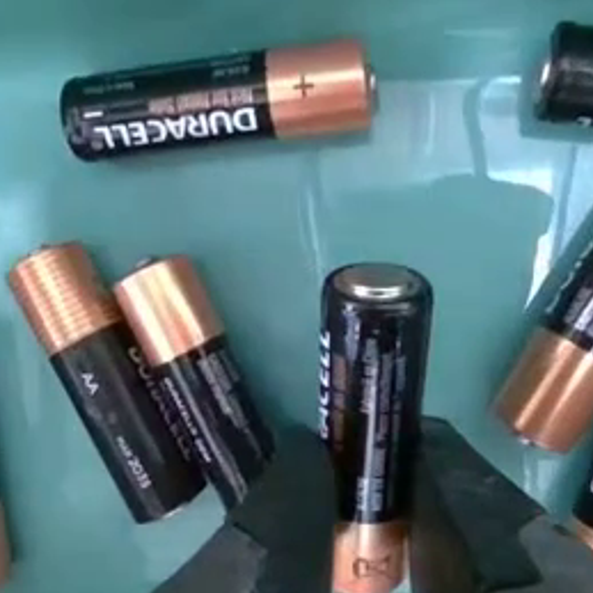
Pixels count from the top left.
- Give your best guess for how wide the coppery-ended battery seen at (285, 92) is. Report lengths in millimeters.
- roughly 12 mm
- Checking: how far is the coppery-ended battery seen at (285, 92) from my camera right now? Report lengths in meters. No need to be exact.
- 0.11 m, roughly.
